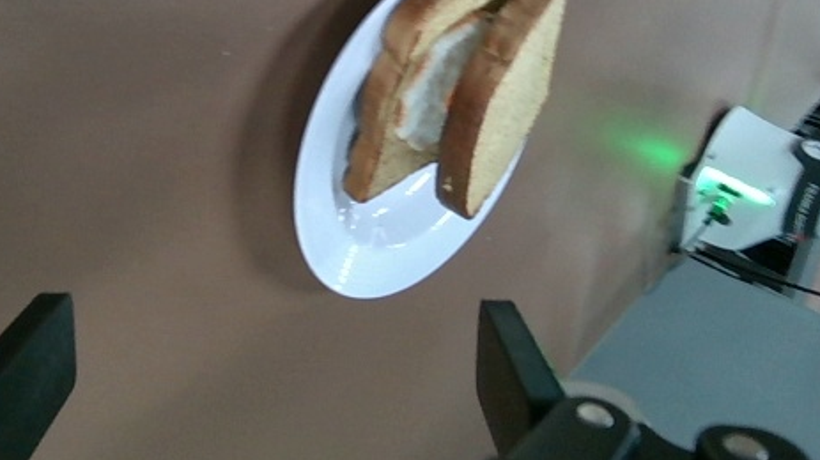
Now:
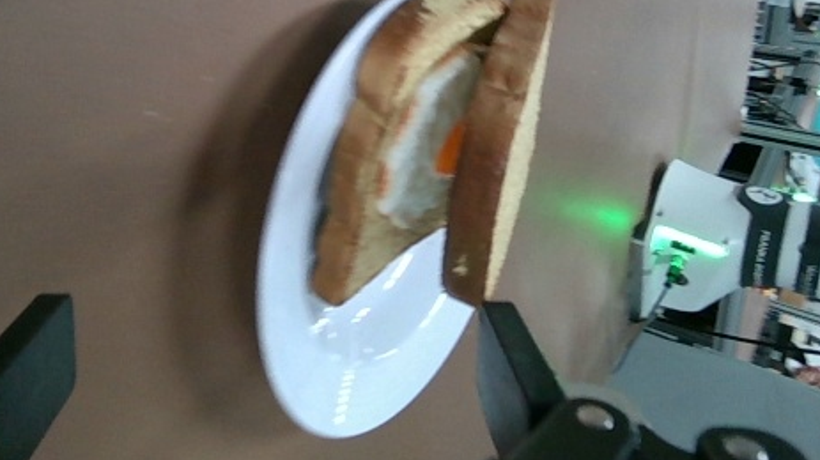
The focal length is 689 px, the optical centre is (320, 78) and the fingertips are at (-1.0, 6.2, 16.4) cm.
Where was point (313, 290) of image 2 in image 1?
[344, 189]
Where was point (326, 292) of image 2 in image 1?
[354, 192]
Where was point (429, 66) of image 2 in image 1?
[443, 29]
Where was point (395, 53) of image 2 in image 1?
[413, 20]
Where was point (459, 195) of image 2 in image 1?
[448, 133]
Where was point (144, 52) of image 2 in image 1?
[222, 10]
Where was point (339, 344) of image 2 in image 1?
[361, 232]
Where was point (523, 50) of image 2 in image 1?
[518, 24]
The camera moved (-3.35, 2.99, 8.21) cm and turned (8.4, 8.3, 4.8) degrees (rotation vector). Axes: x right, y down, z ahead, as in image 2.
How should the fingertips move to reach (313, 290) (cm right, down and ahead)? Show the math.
Same point in image 1: (344, 189)
Lens distortion: small
With the camera's turn undone = (344, 189) rotated by (-8.4, -8.3, -4.8) degrees = (257, 298)
Disparity in x = 257 - 313 = -56 px
Pixels from centre = 257 - 320 = -63 px
Depth = (focal length × move right - pixels from centre × move ahead) / disparity = (689 × (-3.35) - (-63) × 8.21) / (-56) = (-2308.15 - (-517.23)) / (-56) = -1790.92 / (-56) = 32.0 cm
Right of the camera = (x - centre x) × depth / focal length = (313 - 320) × 32.0 / 689 = -0.3 cm
Down from the camera = (y - centre y) × depth / focal length = (290 - 78) × 32.0 / 689 = 9.8 cm
Offset = (right, down, depth) - fingertips = (-0.3, 9.8, 32.0) - (-1.0, 6.2, 16.4) = (0.7, 3.6, 15.6) cm
Would the fingertips close on that exact spot? no
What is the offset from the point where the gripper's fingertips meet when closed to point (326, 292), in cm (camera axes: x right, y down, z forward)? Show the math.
Same point in image 1: (354, 192)
Lens distortion: small
With the camera's turn undone = (354, 192) rotated by (-8.4, -8.3, -4.8) degrees = (267, 300)
Disparity in x = 267 - 326 = -59 px
Pixels from centre = 267 - 320 = -53 px
Depth = (focal length × move right - pixels from centre × move ahead) / disparity = (689 × (-3.35) - (-53) × 8.21) / (-59) = (-2308.15 - (-435.13)) / (-59) = -1873.02 / (-59) = 31.7 cm
Right of the camera = (x - centre x) × depth / focal length = (326 - 320) × 31.7 / 689 = 0.3 cm
Down from the camera = (y - centre y) × depth / focal length = (292 - 78) × 31.7 / 689 = 9.8 cm
Offset = (right, down, depth) - fingertips = (0.3, 9.8, 31.7) - (-1.0, 6.2, 16.4) = (1.3, 3.6, 15.3) cm
Would the fingertips close on that exact spot? no
